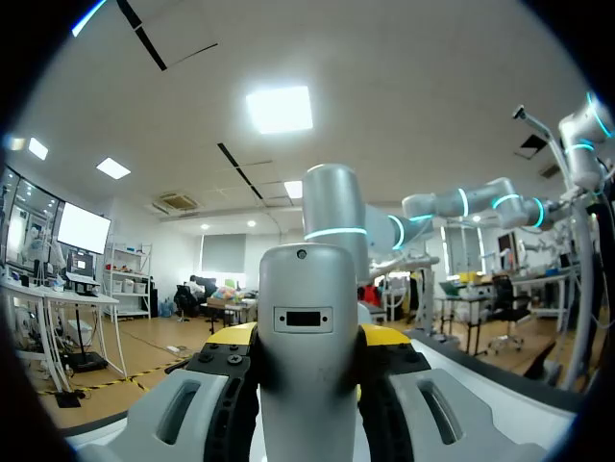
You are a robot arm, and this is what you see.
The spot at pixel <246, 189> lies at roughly 3418 millimetres from the camera.
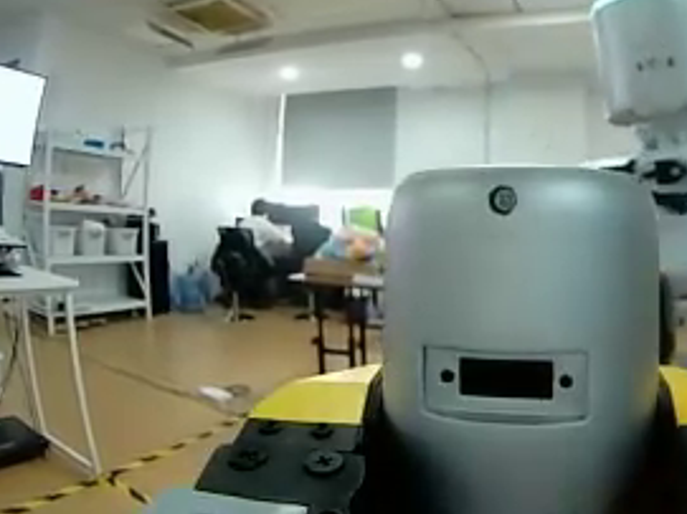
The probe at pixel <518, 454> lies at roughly 77 millimetres from the camera.
